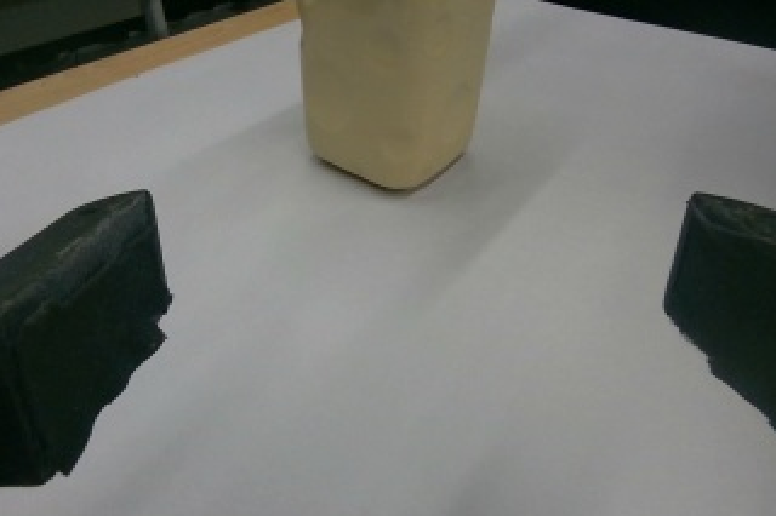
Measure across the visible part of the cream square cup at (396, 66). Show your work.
Real size ≈ 9.7 cm
Edge pixels: (301, 64), (483, 69)
Apparent size = sqrt((483 - 301)^2 + (69 - 64)^2) = 182 px
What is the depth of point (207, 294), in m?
0.235
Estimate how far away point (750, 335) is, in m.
0.069
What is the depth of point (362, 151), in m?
0.284
